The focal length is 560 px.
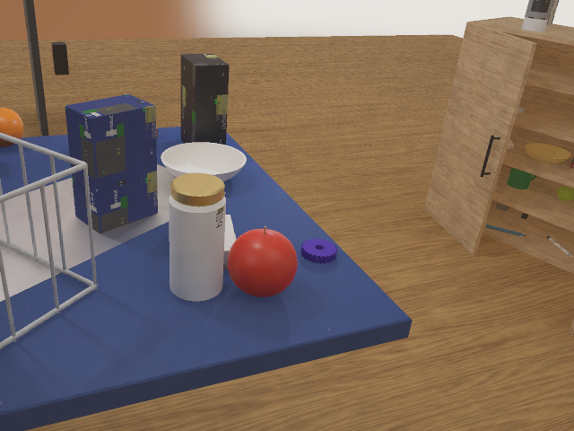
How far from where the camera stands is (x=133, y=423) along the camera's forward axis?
128.5 centimetres

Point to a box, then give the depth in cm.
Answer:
[204, 98], 98.8 cm

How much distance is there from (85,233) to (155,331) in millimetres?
231

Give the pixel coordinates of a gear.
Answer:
[318,250]

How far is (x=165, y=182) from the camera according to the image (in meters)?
0.918

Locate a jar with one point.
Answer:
(196,236)

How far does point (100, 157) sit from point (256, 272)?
0.862ft

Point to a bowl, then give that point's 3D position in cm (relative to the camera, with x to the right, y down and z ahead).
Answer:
(204,160), at (-14.6, -9.7, 98.9)

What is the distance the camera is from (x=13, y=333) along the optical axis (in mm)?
554

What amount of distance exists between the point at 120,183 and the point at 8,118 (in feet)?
1.178

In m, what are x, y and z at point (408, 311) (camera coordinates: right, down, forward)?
(0.375, 0.296, 1.773)

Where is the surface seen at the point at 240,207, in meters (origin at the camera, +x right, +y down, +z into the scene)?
(-0.071, -0.012, 0.864)

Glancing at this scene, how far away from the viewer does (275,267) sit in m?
0.626

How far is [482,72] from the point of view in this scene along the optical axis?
1.995 m

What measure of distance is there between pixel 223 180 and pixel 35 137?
41.0 cm

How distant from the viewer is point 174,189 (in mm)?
587

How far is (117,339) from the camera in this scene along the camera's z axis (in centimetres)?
57.7

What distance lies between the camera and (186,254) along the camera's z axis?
60.9 centimetres
